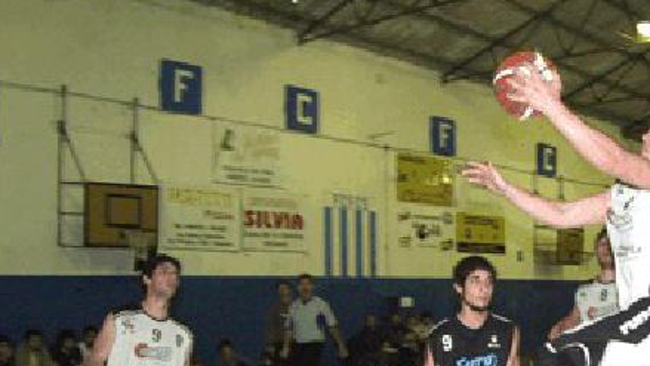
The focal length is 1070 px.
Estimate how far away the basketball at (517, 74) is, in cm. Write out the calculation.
Opposite edges: (499, 105), (549, 60)
Real size ≈ 27.0 cm
Apparent size = √((549 − 499)² + (105 − 60)²) = 67 px
Depth = focal length × real size ÷ apparent size = 1070 × 27.0 ÷ 67 = 431.2 cm
